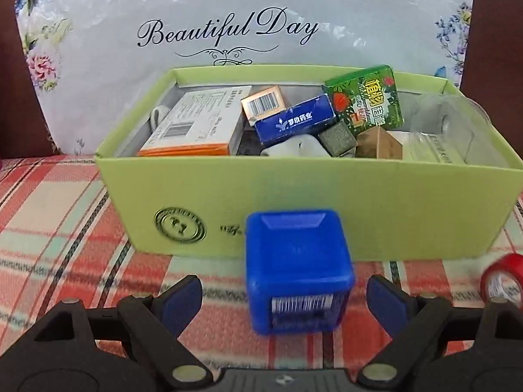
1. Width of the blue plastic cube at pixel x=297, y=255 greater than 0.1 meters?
No.
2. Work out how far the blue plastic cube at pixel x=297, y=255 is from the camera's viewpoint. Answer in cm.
16.3 centimeters.
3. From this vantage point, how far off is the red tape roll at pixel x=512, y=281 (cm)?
17.2 centimeters.
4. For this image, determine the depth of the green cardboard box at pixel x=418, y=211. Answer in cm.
19.0 centimeters.
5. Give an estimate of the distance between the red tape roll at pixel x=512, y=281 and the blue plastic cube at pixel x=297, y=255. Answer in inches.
5.8 inches.
